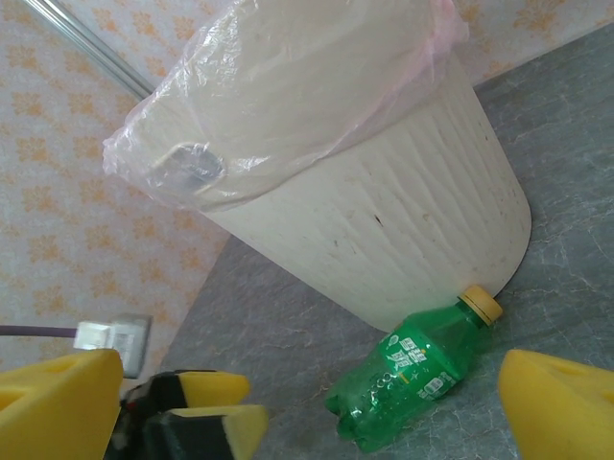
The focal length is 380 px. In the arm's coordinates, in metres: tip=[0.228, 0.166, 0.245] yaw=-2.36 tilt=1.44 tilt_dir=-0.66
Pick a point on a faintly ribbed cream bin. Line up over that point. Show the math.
Faintly ribbed cream bin: pixel (414, 216)
Spot straight below the gripper: below the image
Offset right in the image ≈ 0.010 m
Offset up in the image ≈ 0.156 m
Image right, in the arm's axes = (cos(yaw), sin(yaw)) = (cos(-2.36), sin(-2.36)) = (-0.710, -0.704)
Image up, in the arm's axes = (-sin(yaw), cos(yaw)) = (0.704, -0.710)
Move = offset right × image right + offset up × image up = 0.010 × (-0.710, -0.704) + 0.156 × (0.704, -0.710) = (0.103, -0.118) m
Goal = tip + move = (0.228, 0.166) + (0.103, -0.118) = (0.331, 0.048) m
Distance to move = √(0.103² + (-0.118)²) = 0.157 m
Lined up to begin with (within 0.02 m)? 0.157 ≥ 0.02, so no
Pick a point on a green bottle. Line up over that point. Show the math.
Green bottle: pixel (420, 359)
Spot straight below the gripper: below the image
Offset right in the image ≈ -0.048 m
Offset up in the image ≈ 0.111 m
Image right, in the arm's axes = (cos(yaw), sin(yaw)) = (cos(-2.36), sin(-2.36)) = (-0.710, -0.704)
Image up, in the arm's axes = (-sin(yaw), cos(yaw)) = (0.704, -0.710)
Move = offset right × image right + offset up × image up = -0.048 × (-0.710, -0.704) + 0.111 × (0.704, -0.710) = (0.112, -0.045) m
Goal = tip + move = (0.228, 0.166) + (0.112, -0.045) = (0.340, 0.121) m
Distance to move = √(0.112² + (-0.045)²) = 0.121 m
Lined up to begin with (within 0.02 m)? 0.121 ≥ 0.02, so no
